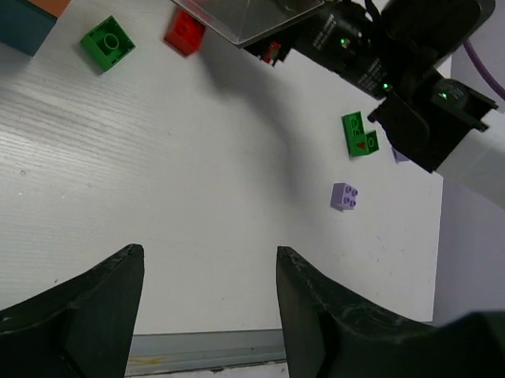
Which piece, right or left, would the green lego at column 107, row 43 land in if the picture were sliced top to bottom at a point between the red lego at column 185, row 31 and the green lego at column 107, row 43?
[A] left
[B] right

A

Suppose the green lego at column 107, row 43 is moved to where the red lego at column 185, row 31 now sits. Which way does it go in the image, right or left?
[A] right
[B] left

A

